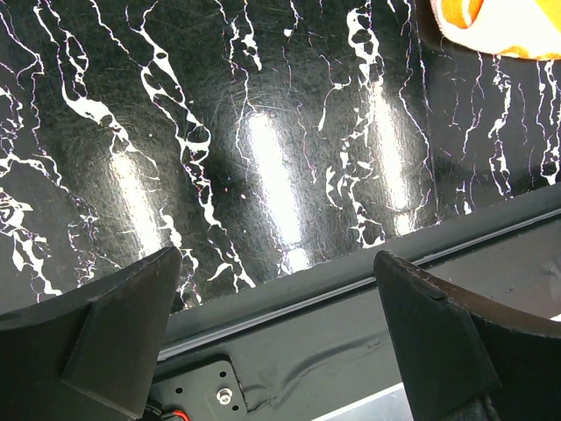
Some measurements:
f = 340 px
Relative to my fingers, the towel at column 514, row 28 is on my right.
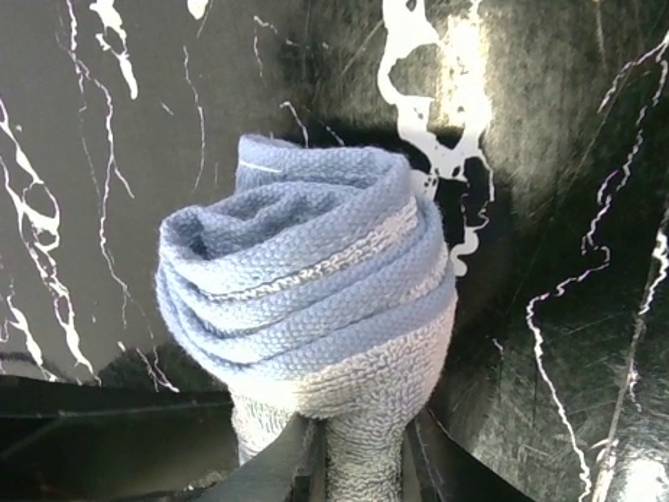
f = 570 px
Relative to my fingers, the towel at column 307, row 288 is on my left.
